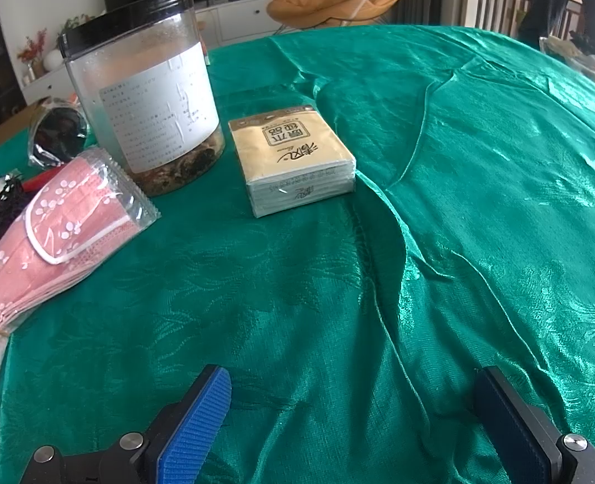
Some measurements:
Prompt: Between the point at (105, 371) and the point at (411, 345), how far is it?
(A) 7 centimeters (B) 50 centimeters (C) 13 centimeters (D) 25 centimeters
Response: (C) 13 centimeters

Prompt: What is the direct line distance between the point at (382, 424) and the point at (130, 232)?
(A) 10 centimeters (B) 38 centimeters (C) 16 centimeters (D) 24 centimeters
Response: (C) 16 centimeters

Prompt: Does the point at (174, 222) appear deeper in the image than the point at (105, 371)?
(A) Yes (B) No
Response: (A) Yes

